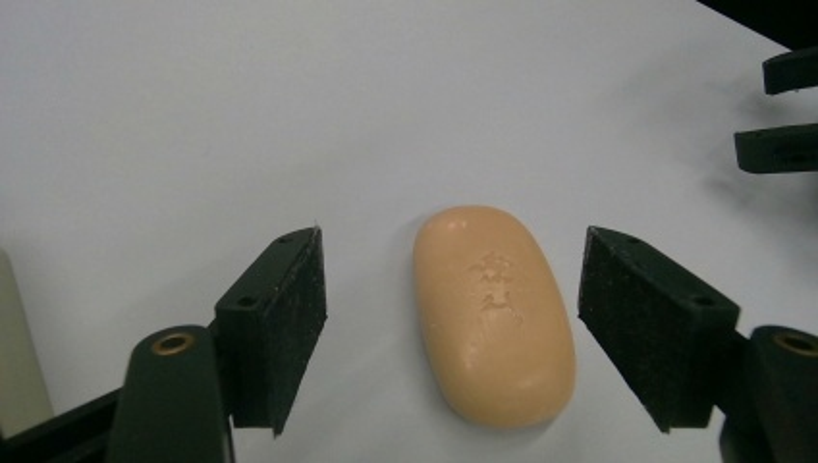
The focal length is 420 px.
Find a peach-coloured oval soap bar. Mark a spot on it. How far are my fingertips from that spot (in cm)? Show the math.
Where the fingertips would meet: pixel (444, 259), depth ≈ 11.4 cm
Peach-coloured oval soap bar: pixel (492, 315), depth ≈ 15.5 cm
Forward = object depth - fingertip depth = 15.5 - 11.4 = 4.1 cm
Right of the fingertips ≈ 2.1 cm
Down from the fingertips ≈ 2.3 cm
Straight-line distance = √(forward² + right² + down²) = √(4.1² + 2.1² + 2.3²) = 5.1 cm
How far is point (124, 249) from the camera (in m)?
0.177
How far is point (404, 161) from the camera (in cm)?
22.4
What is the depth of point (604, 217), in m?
0.219
